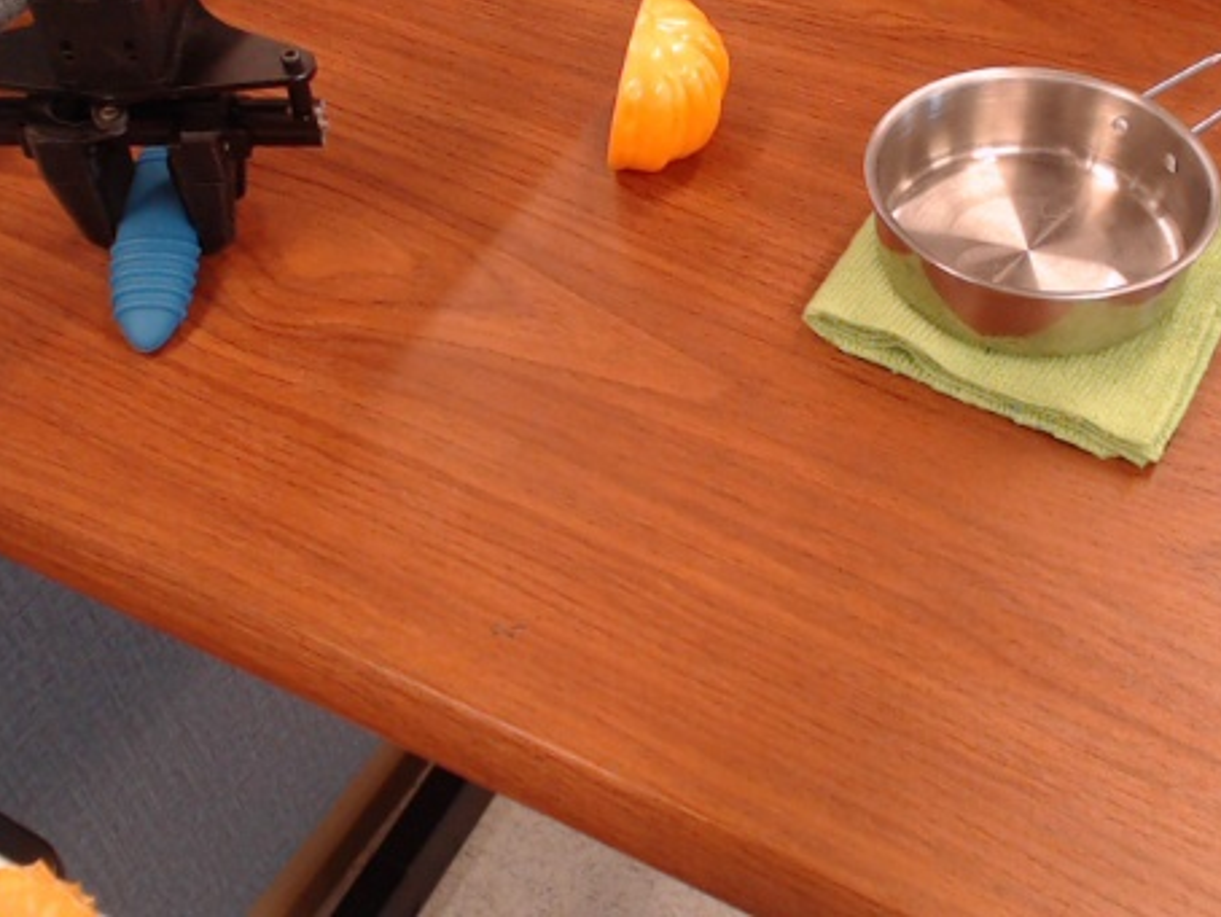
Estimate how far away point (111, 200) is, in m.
0.485
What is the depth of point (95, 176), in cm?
47.0
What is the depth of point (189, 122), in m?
0.461
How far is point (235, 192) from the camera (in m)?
0.472
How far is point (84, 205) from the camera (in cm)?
47.1
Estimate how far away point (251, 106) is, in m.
0.466
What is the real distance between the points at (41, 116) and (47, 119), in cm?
0.2
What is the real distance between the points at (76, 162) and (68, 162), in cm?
0.2
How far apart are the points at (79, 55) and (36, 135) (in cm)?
3.4
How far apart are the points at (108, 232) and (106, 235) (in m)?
0.001
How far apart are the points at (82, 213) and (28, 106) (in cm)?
3.7
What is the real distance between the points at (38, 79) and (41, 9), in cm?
3.0
